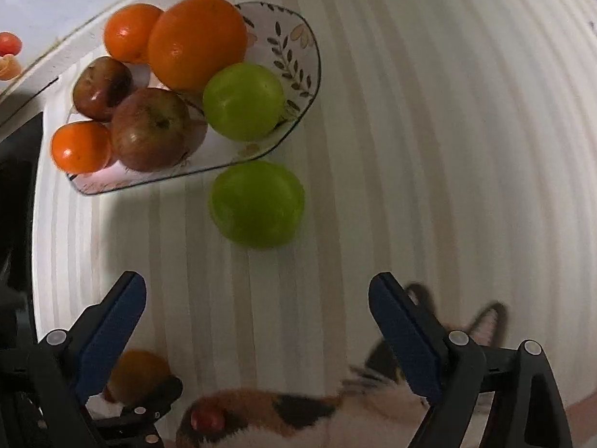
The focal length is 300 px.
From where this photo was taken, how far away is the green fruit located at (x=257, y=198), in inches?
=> Approximately 6.7 inches.
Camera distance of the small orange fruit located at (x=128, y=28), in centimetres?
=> 20.9 centimetres or so.
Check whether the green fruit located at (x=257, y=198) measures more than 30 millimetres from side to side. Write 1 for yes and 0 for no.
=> 1
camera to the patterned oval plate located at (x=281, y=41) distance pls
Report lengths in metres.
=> About 0.229 metres.
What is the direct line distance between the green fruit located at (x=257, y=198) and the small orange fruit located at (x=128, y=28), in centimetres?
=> About 18.4 centimetres.
